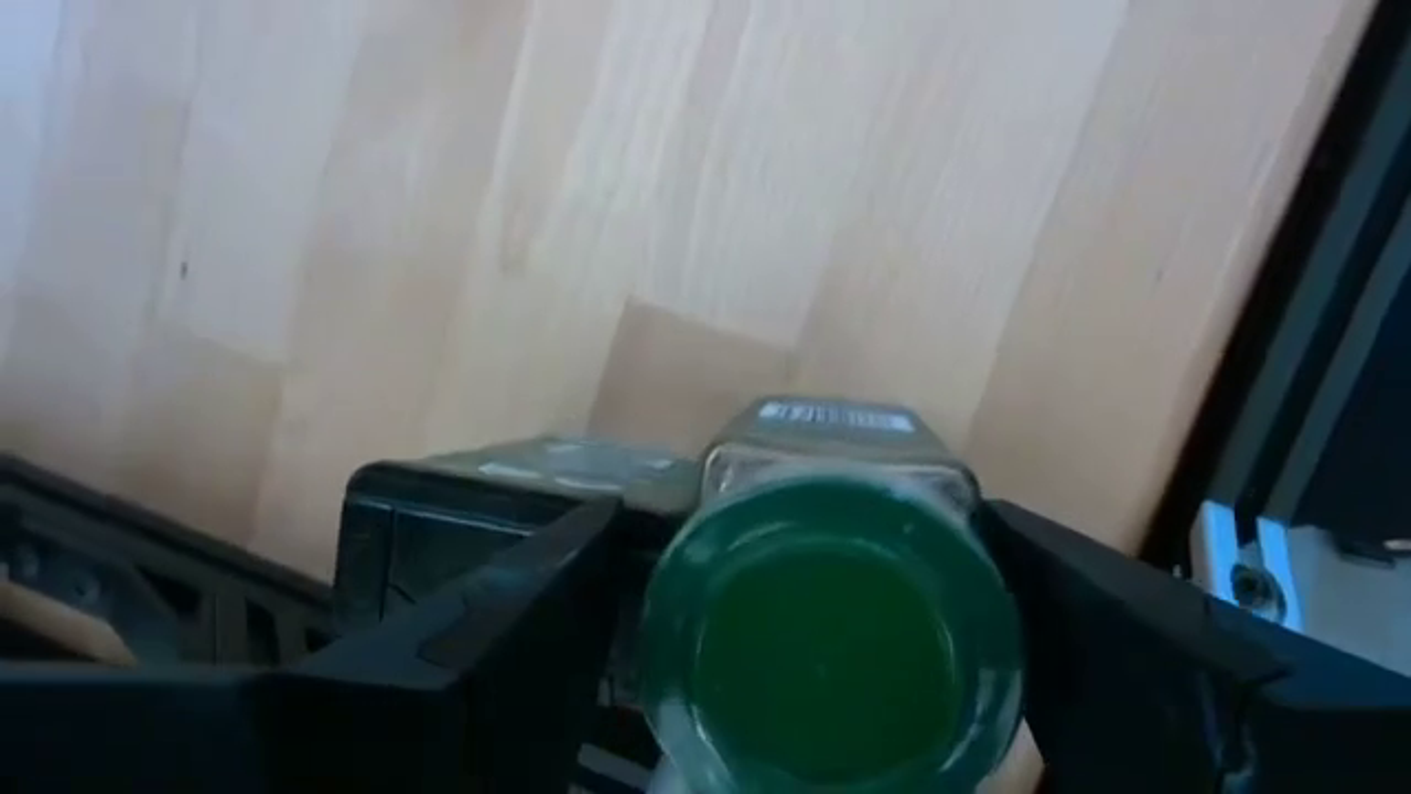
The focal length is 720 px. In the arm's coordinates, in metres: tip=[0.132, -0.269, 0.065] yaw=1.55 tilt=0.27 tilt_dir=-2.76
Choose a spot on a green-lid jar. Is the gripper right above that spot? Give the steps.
Green-lid jar: pixel (836, 625)
Where the gripper would land: (777, 529)
Error right in the image ≈ 0.007 m
Error up in the image ≈ -0.001 m
Image right, in the arm's axes = (cos(yaw), sin(yaw)) = (cos(1.55), sin(1.55)) = (0.021, 1.000)
Image up, in the arm's axes = (-sin(yaw), cos(yaw)) = (-1.000, 0.021)
Move = error right · image right + error up · image up = 0.007 · (0.021, 1.000) + (-0.001) · (-1.000, 0.021) = (0.001, 0.007) m
Target = tip + move = (0.132, -0.269) + (0.001, 0.007) = (0.133, -0.262) m
Distance to move = √(0.001² + 0.007²) = 0.007 m
Lined up (within 0.02 m)? 0.007 < 0.02, so yes
